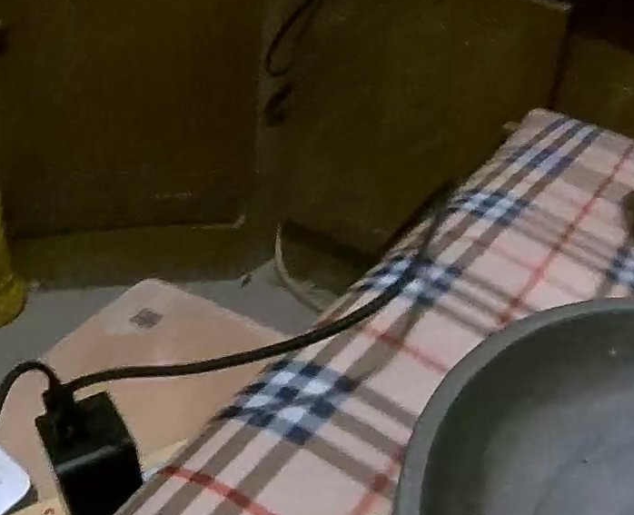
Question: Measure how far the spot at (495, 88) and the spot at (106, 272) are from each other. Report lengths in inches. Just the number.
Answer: 25.4

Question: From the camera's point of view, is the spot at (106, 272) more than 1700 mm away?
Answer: no

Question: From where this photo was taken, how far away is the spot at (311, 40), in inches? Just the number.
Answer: 34.6

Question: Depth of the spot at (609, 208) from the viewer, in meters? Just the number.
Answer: 0.413

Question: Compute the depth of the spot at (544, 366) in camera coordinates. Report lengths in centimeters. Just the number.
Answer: 20.5

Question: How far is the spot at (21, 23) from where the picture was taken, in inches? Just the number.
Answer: 32.3

